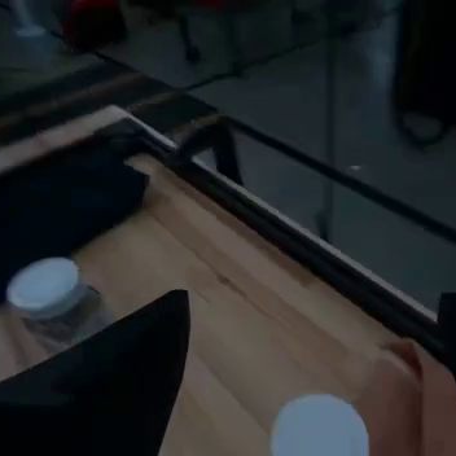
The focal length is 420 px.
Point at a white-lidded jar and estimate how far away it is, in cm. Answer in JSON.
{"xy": [58, 305], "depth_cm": 27.0}
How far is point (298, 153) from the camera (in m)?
2.217
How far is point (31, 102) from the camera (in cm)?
288.3
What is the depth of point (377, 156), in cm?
215.3
